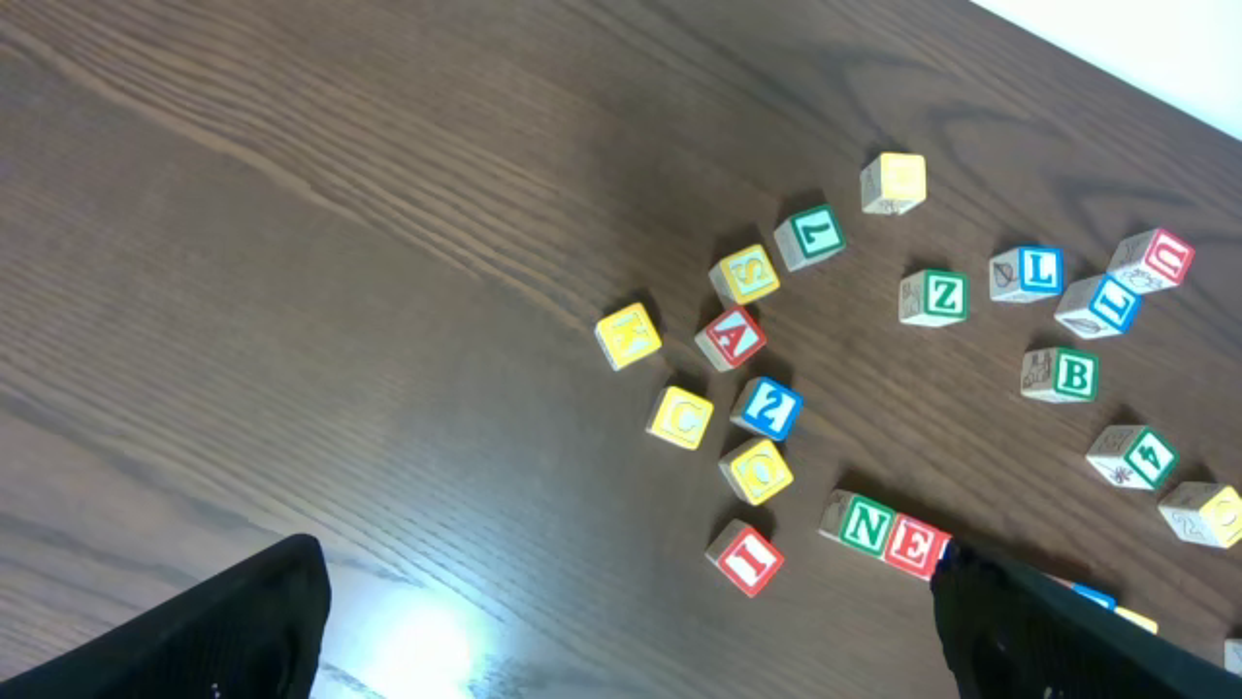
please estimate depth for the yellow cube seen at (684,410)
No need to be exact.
About 0.37 m from the camera.
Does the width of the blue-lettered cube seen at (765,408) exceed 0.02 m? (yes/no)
Yes
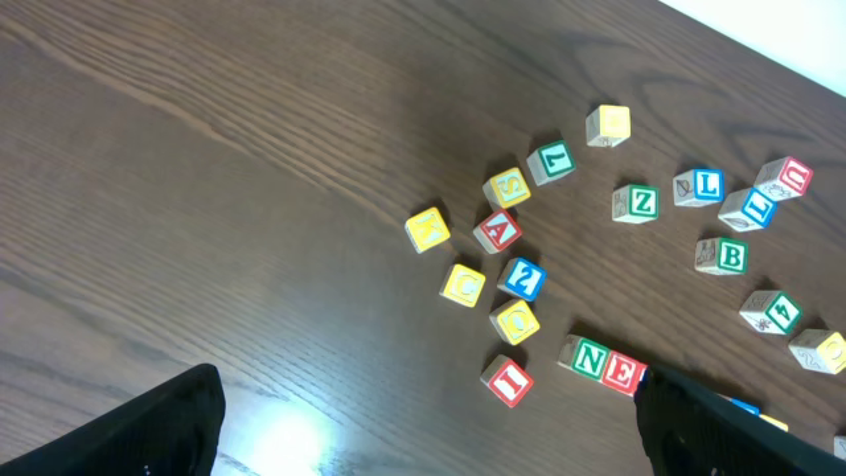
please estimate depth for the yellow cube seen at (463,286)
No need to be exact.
About 0.37 m from the camera.
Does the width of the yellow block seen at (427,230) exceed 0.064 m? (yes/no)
No
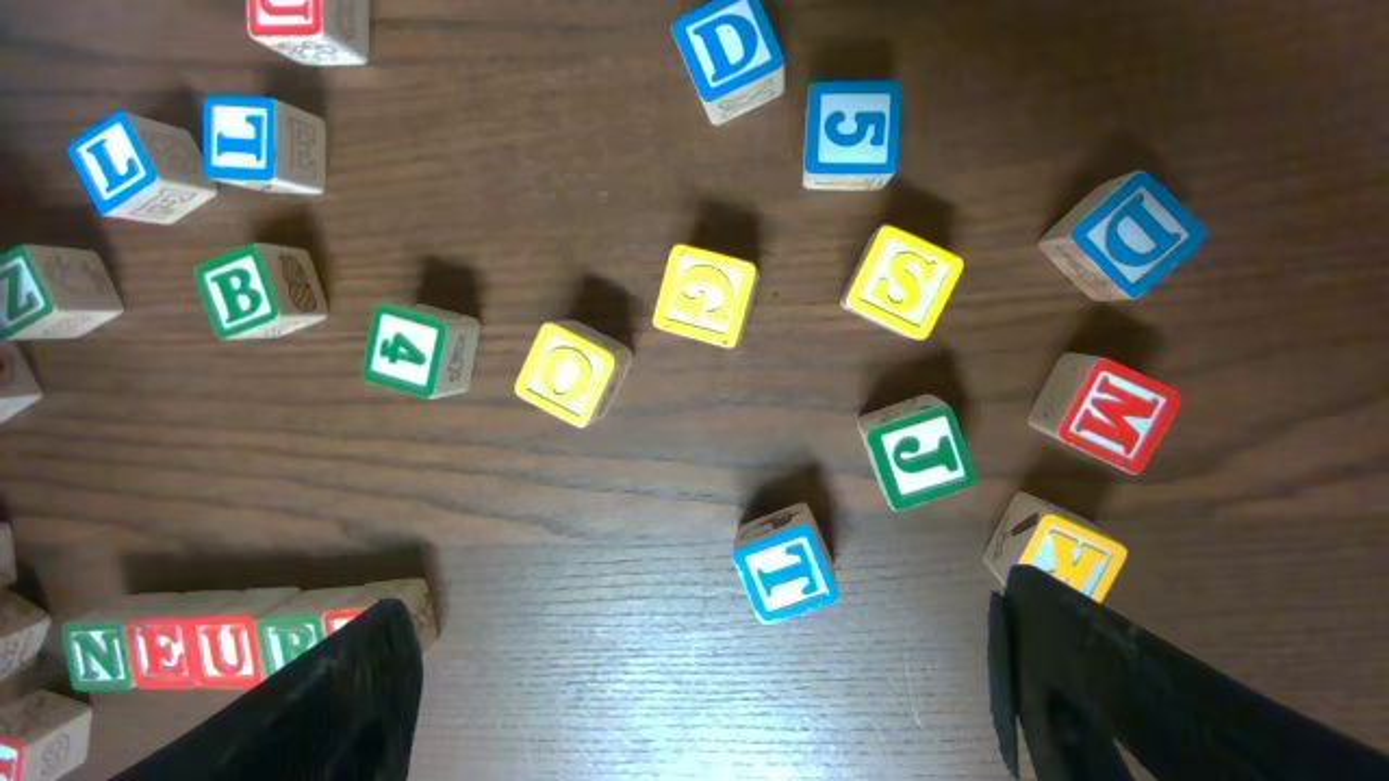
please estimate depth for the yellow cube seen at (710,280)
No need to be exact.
About 0.24 m from the camera.
